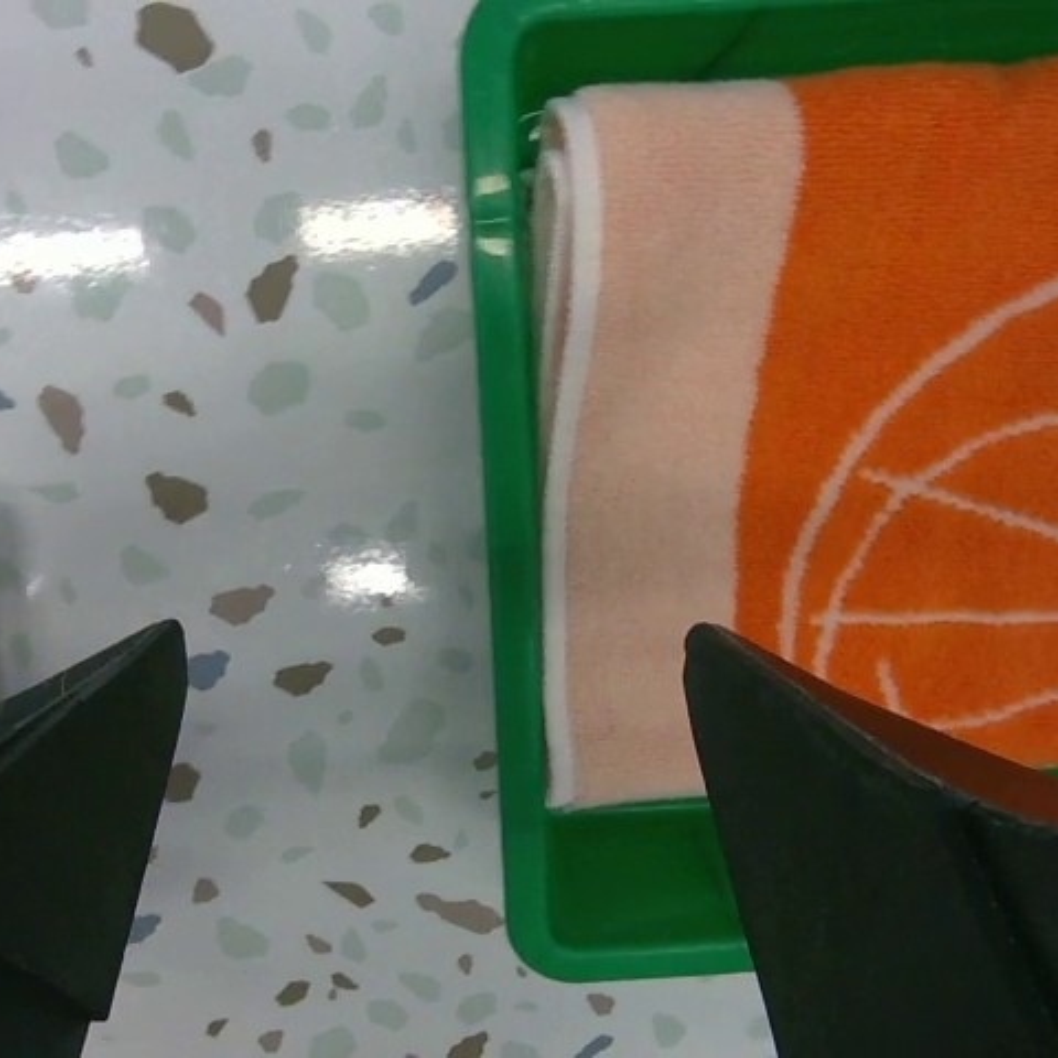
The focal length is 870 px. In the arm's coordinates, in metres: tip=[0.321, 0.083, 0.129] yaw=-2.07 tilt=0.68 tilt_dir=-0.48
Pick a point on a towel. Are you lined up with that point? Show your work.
Towel: at (832, 296)
Where the gripper would land, going straight down: (443, 523)
Gap right in the image ≈ 0.088 m
Gap up in the image ≈ 0.063 m
Image right, in the arm's axes = (cos(yaw), sin(yaw)) = (cos(-2.07), sin(-2.07)) = (-0.479, -0.878)
Image up, in the arm's axes = (-sin(yaw), cos(yaw)) = (0.878, -0.479)
Move = gap right × image right + gap up × image up = 0.088 × (-0.479, -0.878) + 0.063 × (0.878, -0.479) = (0.013, -0.107) m
New position = tip + move = (0.321, 0.083) + (0.013, -0.107) = (0.334, -0.024) m
Length of the move = √(0.013² + (-0.107)²) = 0.108 m
Lined up (within 0.02 m)? 0.108 ≥ 0.02, so no
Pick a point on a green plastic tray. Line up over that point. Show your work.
Green plastic tray: at (616, 891)
Where the gripper would land, going straight down: (443, 523)
Gap right in the image ≈ 0.051 m
Gap up in the image ≈ -0.101 m
Image right, in the arm's axes = (cos(yaw), sin(yaw)) = (cos(-2.07), sin(-2.07)) = (-0.479, -0.878)
Image up, in the arm's axes = (-sin(yaw), cos(yaw)) = (0.878, -0.479)
Move = gap right × image right + gap up × image up = 0.051 × (-0.479, -0.878) + (-0.101) × (0.878, -0.479) = (-0.113, 0.004) m
New position = tip + move = (0.321, 0.083) + (-0.113, 0.004) = (0.208, 0.087) m
Length of the move = √((-0.113)² + 0.004²) = 0.113 m
Already lined up (within 0.02 m)? 0.113 ≥ 0.02, so no
